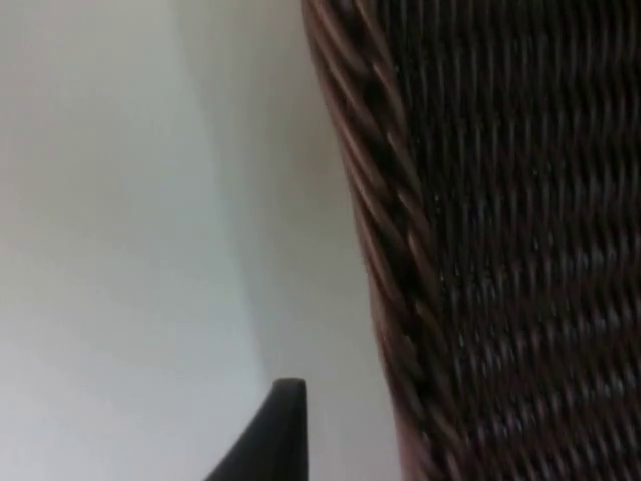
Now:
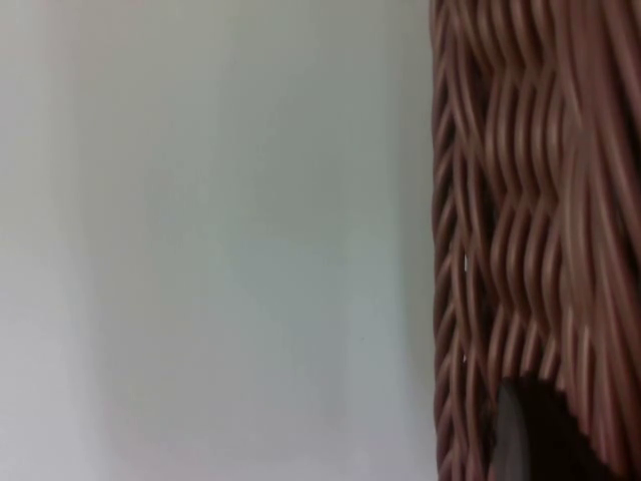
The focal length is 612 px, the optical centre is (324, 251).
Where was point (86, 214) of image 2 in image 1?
out of view
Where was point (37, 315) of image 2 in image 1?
out of view
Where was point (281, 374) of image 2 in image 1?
out of view
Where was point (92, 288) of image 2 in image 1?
out of view
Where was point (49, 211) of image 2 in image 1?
out of view
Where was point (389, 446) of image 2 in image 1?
out of view
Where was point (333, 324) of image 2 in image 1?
out of view
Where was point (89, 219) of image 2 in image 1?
out of view
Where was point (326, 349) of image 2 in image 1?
out of view
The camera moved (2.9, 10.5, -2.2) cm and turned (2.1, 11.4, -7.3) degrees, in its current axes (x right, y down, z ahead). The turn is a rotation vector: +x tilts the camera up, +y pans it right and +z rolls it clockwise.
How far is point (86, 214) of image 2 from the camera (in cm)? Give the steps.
Same point in image 1: out of view, so can't triangulate
Depth ≈ 22.3 cm
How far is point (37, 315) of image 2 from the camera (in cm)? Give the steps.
Same point in image 1: out of view, so can't triangulate
Depth ≈ 22.0 cm
